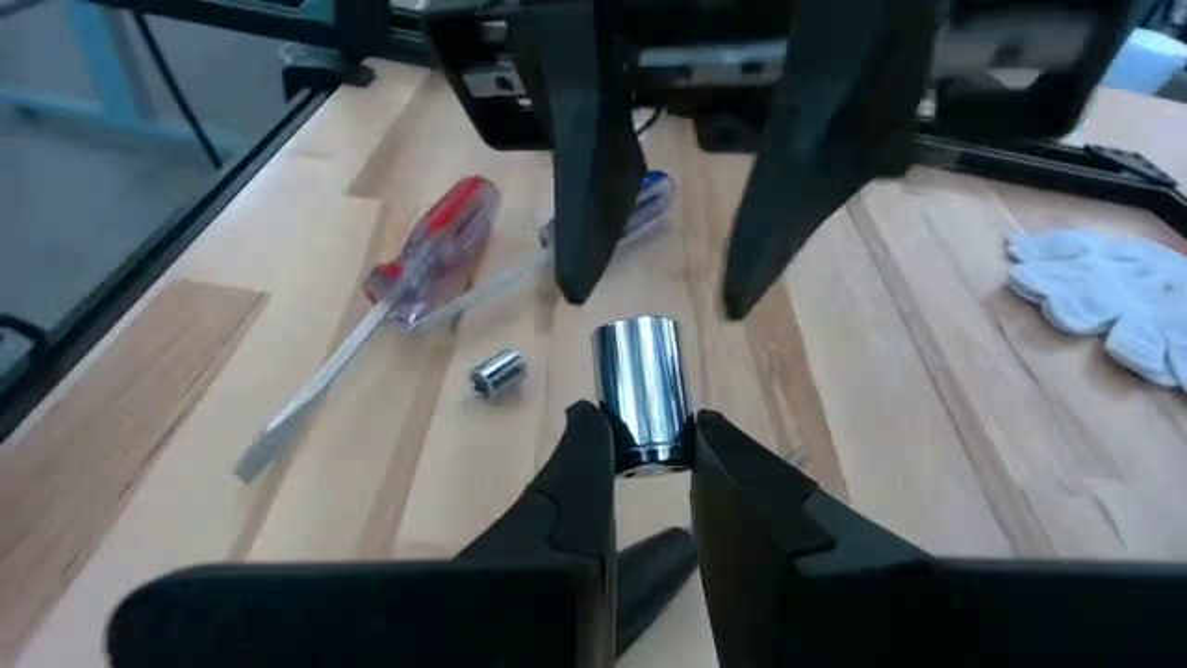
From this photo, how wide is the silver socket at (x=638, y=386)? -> 1.5 centimetres
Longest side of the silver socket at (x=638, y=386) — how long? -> 2.7 centimetres
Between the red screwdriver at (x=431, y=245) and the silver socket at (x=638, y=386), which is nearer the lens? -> The silver socket
